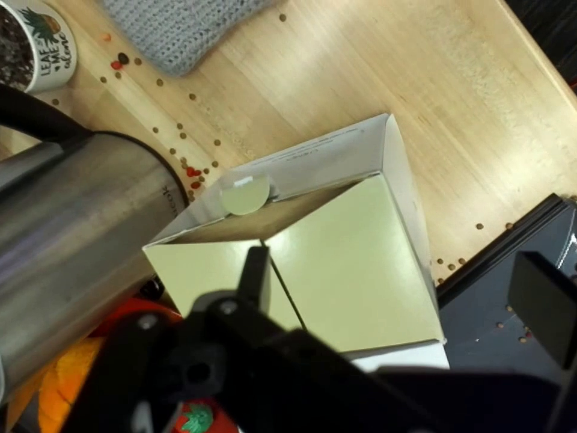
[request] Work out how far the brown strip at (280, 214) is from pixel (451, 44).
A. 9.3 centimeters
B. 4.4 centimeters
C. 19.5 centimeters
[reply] C. 19.5 centimeters
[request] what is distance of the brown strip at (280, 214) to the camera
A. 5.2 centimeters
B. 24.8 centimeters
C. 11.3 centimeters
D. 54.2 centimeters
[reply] B. 24.8 centimeters
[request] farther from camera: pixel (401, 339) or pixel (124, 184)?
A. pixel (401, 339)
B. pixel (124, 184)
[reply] B. pixel (124, 184)
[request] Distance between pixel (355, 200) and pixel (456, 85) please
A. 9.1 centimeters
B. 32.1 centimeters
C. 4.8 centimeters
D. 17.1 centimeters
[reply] D. 17.1 centimeters
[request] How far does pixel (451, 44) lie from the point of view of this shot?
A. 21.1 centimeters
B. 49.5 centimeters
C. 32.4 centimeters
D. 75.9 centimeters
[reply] C. 32.4 centimeters
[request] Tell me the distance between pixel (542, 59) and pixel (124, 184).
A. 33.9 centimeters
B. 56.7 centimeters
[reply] A. 33.9 centimeters
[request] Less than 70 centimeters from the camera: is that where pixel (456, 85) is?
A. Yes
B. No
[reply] A. Yes
